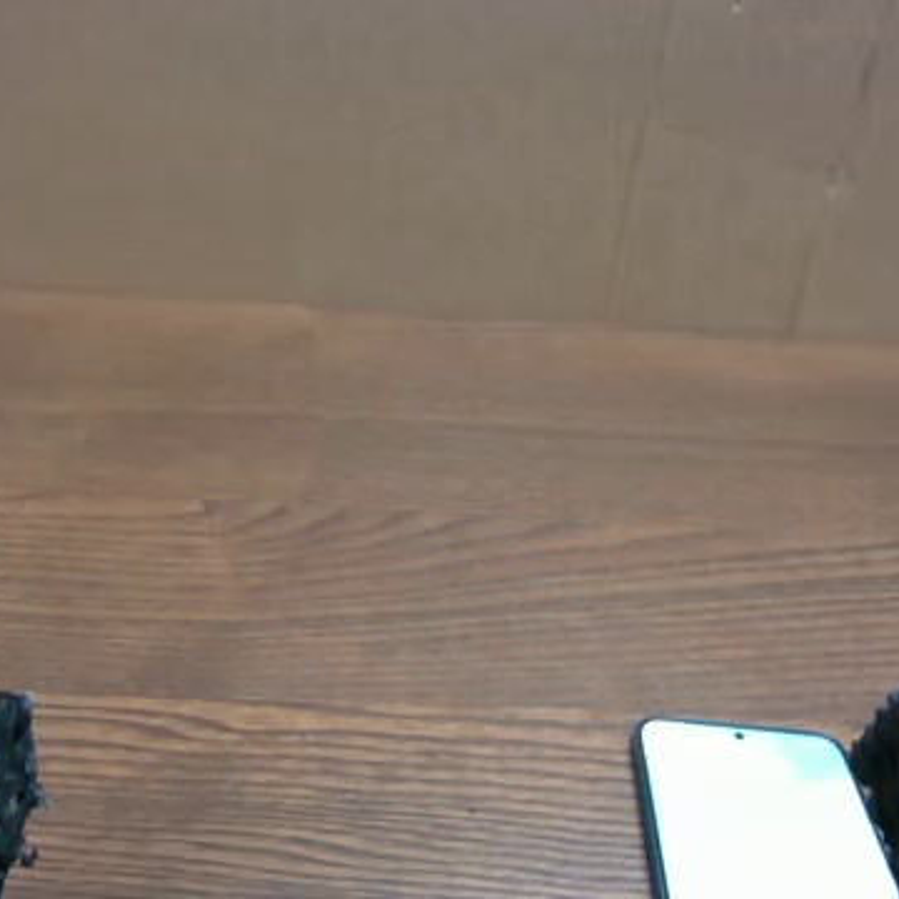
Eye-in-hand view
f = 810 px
[request] how should u move the fingers to reach the phone at (760, 827) (side, height, depth)
[mm] Digits only. Count right and up and forward as positive.
[reply] [+110, -154, +112]
